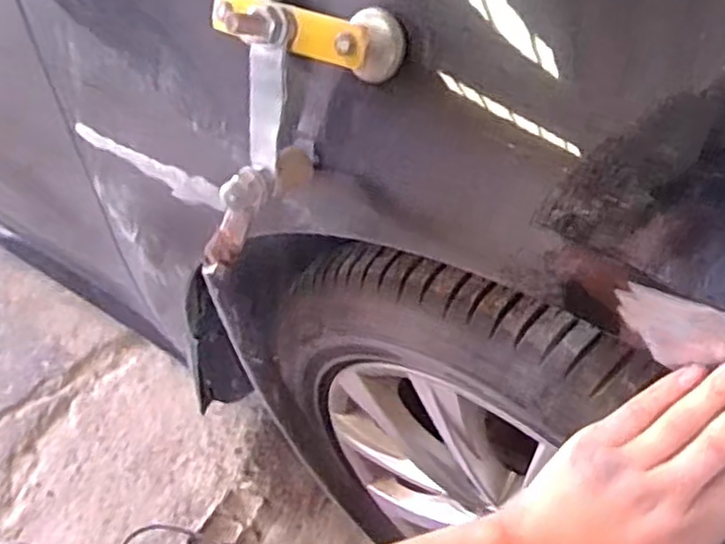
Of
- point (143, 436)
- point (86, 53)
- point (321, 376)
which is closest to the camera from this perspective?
point (86, 53)

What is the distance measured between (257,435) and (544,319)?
0.758 meters

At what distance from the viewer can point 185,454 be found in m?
1.111

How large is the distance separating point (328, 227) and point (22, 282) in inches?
46.50

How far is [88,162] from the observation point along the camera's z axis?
61.6cm

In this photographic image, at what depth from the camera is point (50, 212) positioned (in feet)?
5.197

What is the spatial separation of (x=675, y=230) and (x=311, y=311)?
0.381m

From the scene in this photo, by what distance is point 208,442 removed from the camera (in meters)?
1.115

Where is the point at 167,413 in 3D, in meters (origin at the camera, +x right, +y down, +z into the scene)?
(-0.320, 0.234, 1.161)

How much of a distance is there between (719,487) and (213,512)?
0.864 meters

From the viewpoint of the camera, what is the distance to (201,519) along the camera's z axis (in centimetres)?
103.1

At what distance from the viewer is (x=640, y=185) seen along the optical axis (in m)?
0.294

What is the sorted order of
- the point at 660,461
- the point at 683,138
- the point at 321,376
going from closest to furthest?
the point at 683,138, the point at 660,461, the point at 321,376

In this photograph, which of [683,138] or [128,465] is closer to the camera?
[683,138]

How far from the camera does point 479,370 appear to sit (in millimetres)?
471

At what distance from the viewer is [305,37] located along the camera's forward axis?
1.137 ft

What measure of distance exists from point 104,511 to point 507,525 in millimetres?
873

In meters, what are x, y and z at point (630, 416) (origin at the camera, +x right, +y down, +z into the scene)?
(0.134, 0.072, 0.336)

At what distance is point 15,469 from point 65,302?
0.359m

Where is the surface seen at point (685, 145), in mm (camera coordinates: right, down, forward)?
(136, -53, 282)

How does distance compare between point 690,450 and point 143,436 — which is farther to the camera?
point 143,436

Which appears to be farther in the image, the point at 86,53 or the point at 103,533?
the point at 103,533

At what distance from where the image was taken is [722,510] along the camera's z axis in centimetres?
31.0
